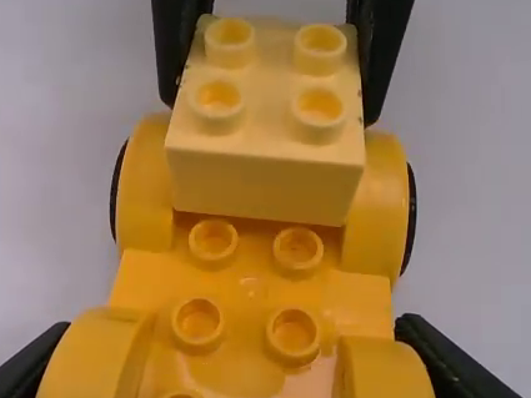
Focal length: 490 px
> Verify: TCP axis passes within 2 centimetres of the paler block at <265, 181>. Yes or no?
No.
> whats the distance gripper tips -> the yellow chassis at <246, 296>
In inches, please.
0.5 inches.
